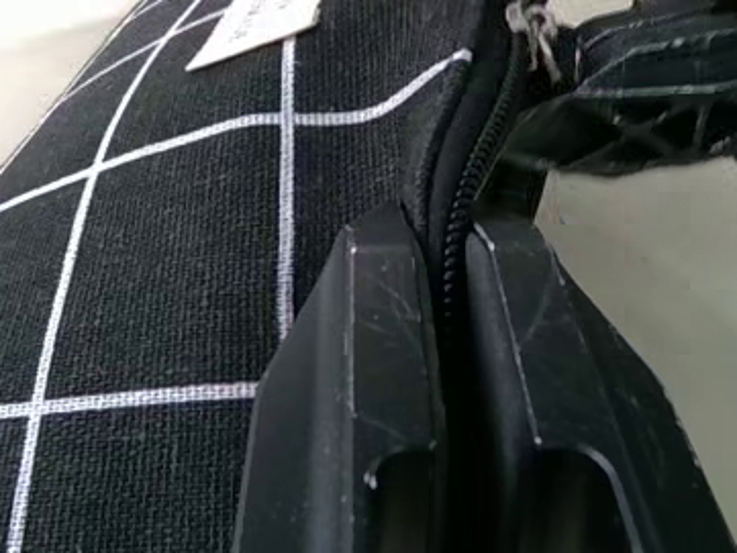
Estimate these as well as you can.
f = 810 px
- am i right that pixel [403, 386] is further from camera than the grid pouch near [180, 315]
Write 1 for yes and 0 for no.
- 0
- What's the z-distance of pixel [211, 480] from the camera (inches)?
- about 3.6 in
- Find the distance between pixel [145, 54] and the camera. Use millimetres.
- about 163 mm
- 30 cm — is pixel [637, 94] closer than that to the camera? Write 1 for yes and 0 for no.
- 1
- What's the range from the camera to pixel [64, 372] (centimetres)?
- about 10.9 cm
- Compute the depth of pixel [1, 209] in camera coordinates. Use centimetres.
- about 13.9 cm
